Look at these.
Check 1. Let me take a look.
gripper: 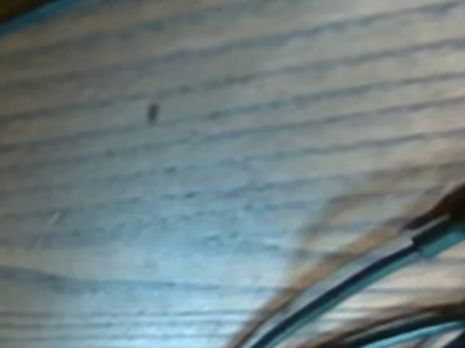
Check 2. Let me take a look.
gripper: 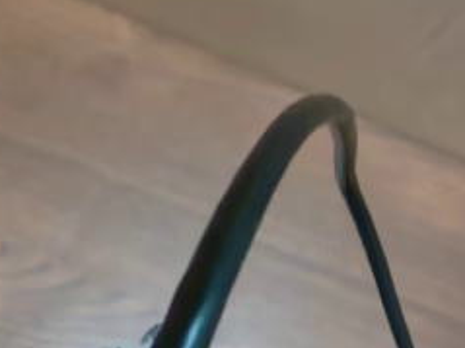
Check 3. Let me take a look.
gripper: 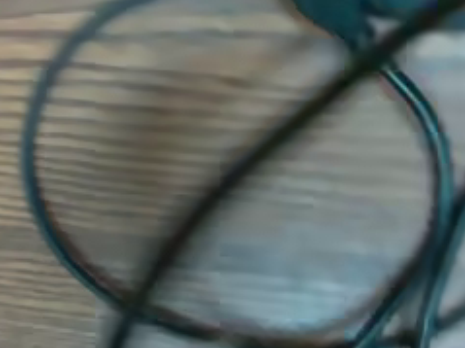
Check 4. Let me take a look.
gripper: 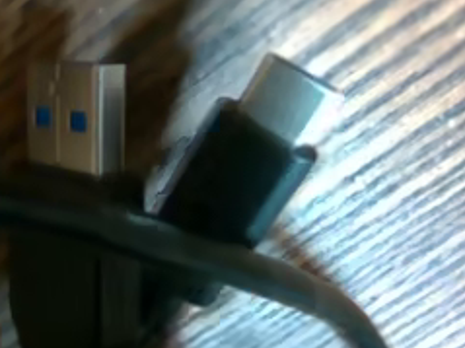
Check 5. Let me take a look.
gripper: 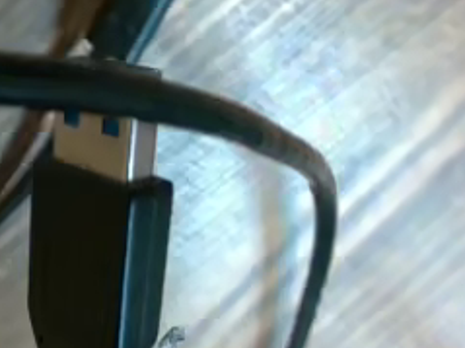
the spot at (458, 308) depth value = 21.9 centimetres
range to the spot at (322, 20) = 15.0 centimetres
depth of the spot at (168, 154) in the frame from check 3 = 20.3 centimetres
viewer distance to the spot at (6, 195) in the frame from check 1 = 15.0 centimetres
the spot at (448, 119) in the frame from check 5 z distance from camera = 17.8 centimetres
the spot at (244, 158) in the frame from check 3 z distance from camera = 20.2 centimetres
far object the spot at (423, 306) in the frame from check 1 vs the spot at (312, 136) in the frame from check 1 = the spot at (423, 306) in the frame from check 1
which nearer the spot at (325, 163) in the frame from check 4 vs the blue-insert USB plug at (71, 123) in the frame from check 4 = the blue-insert USB plug at (71, 123) in the frame from check 4
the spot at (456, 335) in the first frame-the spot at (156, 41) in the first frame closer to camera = the spot at (156, 41) in the first frame
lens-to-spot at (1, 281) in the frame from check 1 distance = 16.2 centimetres
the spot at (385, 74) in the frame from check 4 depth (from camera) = 8.9 centimetres
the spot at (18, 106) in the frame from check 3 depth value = 20.3 centimetres
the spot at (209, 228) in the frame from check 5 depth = 16.8 centimetres
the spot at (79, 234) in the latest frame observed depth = 8.0 centimetres
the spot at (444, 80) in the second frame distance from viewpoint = 58.5 centimetres
